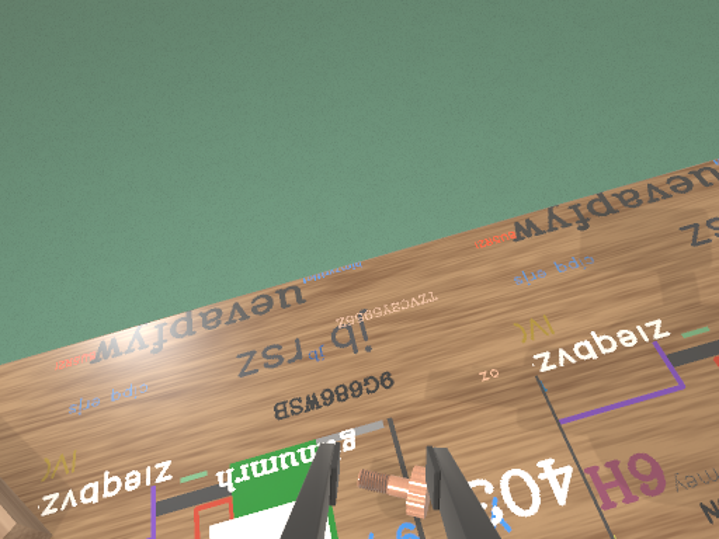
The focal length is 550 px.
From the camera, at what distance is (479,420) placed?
246 mm

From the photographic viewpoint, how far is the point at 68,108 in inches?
73.20

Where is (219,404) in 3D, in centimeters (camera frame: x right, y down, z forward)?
(-6.9, 6.7, 27.1)

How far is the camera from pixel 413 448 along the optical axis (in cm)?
24.3

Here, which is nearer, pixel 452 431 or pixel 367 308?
pixel 452 431

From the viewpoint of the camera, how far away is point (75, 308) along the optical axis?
1334 mm

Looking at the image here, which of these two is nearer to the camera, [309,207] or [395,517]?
[395,517]

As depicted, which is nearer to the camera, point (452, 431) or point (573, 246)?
point (452, 431)

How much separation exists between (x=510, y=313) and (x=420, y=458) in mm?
84

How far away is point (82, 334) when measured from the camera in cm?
128.3

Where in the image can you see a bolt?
[400,489]

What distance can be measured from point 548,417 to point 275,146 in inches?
55.93

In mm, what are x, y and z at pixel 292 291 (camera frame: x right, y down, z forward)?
(-37, 12, 305)

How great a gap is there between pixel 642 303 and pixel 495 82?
1.44m

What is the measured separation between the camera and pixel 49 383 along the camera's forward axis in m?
0.29

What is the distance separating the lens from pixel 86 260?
1423 mm

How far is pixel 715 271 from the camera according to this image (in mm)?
269

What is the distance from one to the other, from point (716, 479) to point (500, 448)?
82 mm
